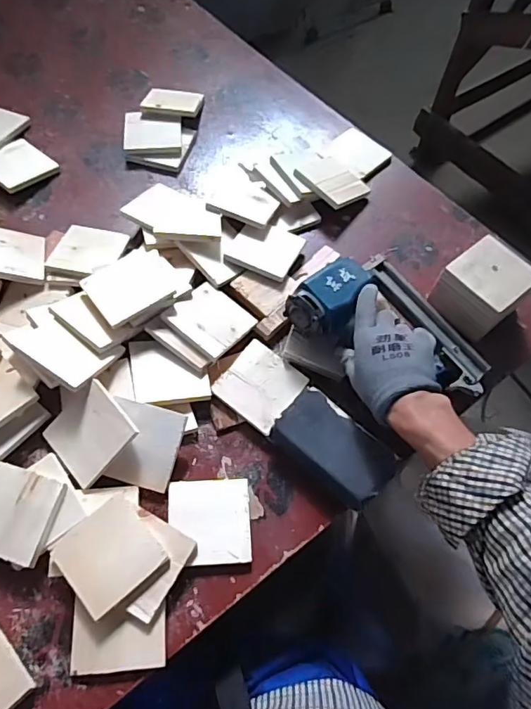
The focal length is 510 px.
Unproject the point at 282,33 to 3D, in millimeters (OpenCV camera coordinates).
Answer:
(61, -1163, 1921)

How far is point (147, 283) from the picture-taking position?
64.2 centimetres

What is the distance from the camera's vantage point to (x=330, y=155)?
2.679 feet

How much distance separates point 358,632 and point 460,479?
627mm

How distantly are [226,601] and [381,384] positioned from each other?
0.910 ft

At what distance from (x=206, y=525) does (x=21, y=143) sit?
2.140ft

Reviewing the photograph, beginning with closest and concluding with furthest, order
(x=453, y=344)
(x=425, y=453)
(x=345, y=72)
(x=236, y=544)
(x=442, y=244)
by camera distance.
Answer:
(x=425, y=453) < (x=236, y=544) < (x=453, y=344) < (x=442, y=244) < (x=345, y=72)

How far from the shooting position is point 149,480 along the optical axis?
556mm

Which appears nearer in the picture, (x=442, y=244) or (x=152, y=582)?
(x=152, y=582)

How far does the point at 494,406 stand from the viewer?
1.328 metres

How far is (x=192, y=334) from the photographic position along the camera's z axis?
61.6 centimetres

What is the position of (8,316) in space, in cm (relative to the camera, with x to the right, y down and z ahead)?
(-32.7, -4.7, 64.3)

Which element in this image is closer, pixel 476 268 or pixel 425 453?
pixel 425 453

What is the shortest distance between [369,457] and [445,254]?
340 millimetres

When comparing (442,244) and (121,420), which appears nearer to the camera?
(121,420)

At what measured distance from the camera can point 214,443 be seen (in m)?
0.593

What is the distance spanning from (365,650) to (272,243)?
2.438 feet

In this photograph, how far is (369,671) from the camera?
2.925 feet

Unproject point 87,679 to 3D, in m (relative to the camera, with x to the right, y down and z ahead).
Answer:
(-0.171, 0.311, 0.464)

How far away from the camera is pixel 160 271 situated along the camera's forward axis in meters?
0.657

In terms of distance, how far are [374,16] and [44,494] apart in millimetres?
2123

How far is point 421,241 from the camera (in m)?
0.756

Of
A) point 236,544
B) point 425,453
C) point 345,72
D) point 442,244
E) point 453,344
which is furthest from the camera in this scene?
point 345,72
